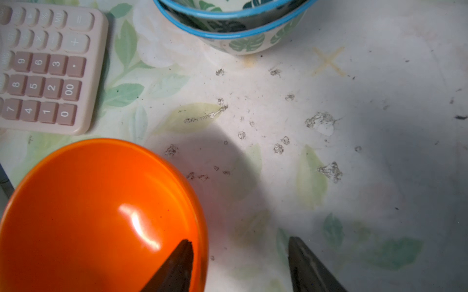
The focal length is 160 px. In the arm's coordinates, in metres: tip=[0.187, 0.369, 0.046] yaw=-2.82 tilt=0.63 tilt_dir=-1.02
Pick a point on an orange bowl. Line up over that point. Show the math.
Orange bowl: at (103, 210)
Going straight down, the gripper lands at: (243, 227)
Offset right in the picture ~ -0.105 m
Offset up in the picture ~ 0.012 m
Picture right, in the arm's axes = (cos(yaw), sin(yaw)) = (cos(-2.82), sin(-2.82)) = (-0.949, -0.316)
Picture up, in the arm's axes = (-sin(yaw), cos(yaw)) = (0.316, -0.949)
Move = offset right * picture right + offset up * picture up = -0.105 * (-0.949, -0.316) + 0.012 * (0.316, -0.949) = (0.103, 0.022) m
Goal = tip + move = (0.187, 0.369) + (0.103, 0.022) = (0.290, 0.391) m
Distance to move = sqrt(0.103**2 + 0.022**2) = 0.105 m
Lined up before the move (within 0.02 m)? 0.105 >= 0.02, so no
